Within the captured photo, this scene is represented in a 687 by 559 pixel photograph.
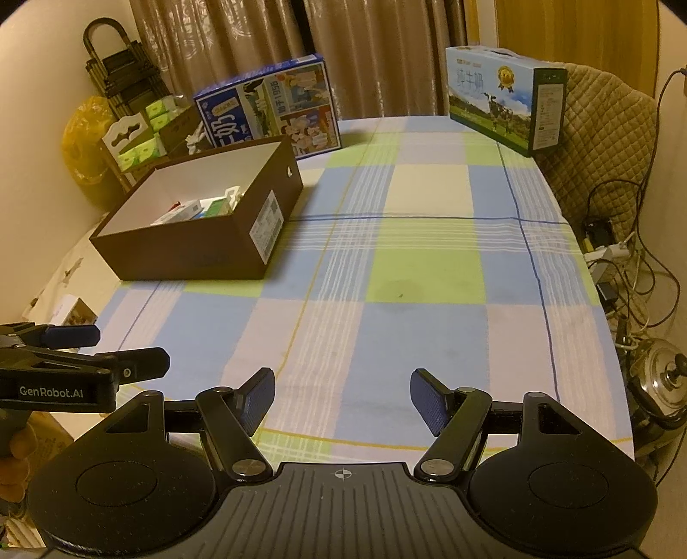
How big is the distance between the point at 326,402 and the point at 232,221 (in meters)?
0.236

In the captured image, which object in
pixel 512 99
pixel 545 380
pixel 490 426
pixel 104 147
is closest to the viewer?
pixel 490 426

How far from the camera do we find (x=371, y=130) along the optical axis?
27.88 inches

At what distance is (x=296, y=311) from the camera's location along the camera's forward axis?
15.72 inches

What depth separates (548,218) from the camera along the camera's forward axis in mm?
417

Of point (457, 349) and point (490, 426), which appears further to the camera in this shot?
point (457, 349)

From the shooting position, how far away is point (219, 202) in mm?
510

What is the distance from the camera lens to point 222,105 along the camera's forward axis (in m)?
0.535

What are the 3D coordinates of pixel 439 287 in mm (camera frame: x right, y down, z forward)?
(123, -9, 379)

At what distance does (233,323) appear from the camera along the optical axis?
0.407 m

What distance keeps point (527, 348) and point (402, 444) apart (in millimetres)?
170

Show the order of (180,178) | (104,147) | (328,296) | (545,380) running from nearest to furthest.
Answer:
(545,380), (328,296), (180,178), (104,147)

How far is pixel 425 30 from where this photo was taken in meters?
1.048

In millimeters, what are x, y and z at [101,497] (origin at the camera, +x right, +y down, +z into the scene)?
(-44, 37, 37)

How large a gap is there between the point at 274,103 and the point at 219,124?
12.4cm

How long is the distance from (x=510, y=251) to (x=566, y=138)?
501 millimetres

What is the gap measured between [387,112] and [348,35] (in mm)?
476

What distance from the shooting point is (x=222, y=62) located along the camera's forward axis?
137.1 cm

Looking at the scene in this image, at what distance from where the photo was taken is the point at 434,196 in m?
0.497

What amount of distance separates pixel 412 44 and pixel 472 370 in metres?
1.543

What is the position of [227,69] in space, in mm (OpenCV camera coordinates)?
(-643, -1291, 1413)

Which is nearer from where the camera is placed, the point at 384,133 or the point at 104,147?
the point at 384,133
